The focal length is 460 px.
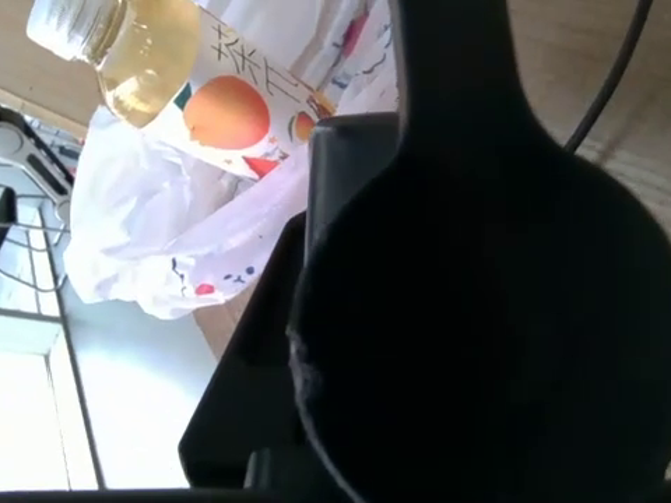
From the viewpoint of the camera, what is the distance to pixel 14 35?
574mm

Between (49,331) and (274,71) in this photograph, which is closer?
(274,71)

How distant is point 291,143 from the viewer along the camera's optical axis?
25.8 cm

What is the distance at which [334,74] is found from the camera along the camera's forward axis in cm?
36.2

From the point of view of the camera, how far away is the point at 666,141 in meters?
0.186

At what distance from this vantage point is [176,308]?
0.360m

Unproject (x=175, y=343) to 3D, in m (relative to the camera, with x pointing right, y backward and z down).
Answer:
(-0.605, -1.742, 0.347)

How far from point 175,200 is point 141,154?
4.3 centimetres

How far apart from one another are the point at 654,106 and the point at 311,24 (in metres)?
0.260

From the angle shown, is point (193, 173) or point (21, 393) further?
point (21, 393)

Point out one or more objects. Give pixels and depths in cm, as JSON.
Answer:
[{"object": "bottle", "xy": [141, 56], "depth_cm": 21.0}, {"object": "bag", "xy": [168, 239], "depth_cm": 29.1}]

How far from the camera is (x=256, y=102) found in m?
0.239

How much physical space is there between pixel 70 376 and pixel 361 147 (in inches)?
102.38

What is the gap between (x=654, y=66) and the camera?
19.9 centimetres

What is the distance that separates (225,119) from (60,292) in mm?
3008

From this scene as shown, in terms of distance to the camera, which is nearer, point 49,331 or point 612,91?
point 612,91

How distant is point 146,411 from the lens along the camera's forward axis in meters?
1.718

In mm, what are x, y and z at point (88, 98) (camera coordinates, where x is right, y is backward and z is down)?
(-346, -645, -215)
